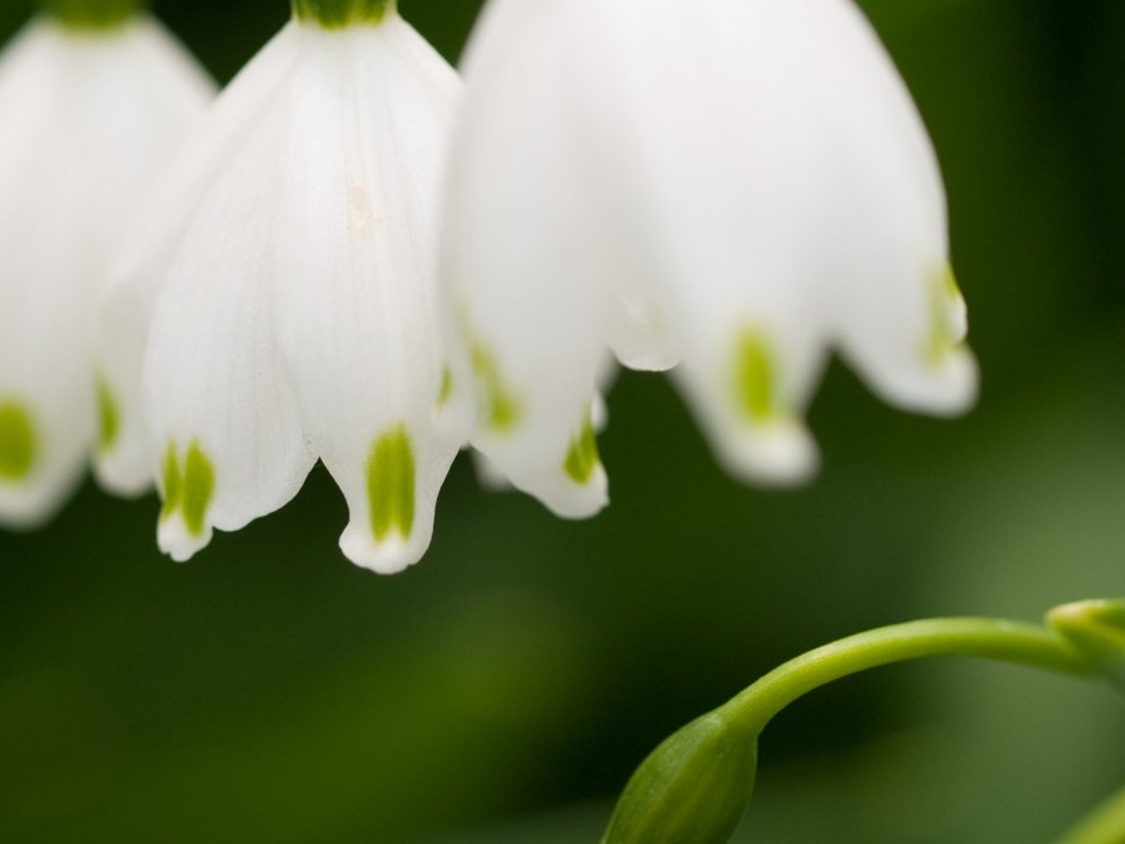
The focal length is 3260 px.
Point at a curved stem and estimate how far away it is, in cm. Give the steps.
Location: (900, 652)
Edge pixels: (719, 709), (1054, 633)
Size in the image = √((1054 − 719)² + (709 − 633)²) = 344 px
Actual size ≈ 1.0 cm
Depth = focal length × actual size / size in the image = 3260 × 1.0 / 344 = 9.5 cm
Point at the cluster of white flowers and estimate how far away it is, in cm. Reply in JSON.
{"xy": [314, 161], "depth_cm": 10.8}
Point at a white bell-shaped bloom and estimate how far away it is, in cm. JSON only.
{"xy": [686, 184], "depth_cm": 9.3}
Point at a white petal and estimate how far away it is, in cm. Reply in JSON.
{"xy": [710, 147], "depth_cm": 9.4}
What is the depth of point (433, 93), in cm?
11.0
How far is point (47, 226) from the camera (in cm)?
12.8
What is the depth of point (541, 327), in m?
0.10
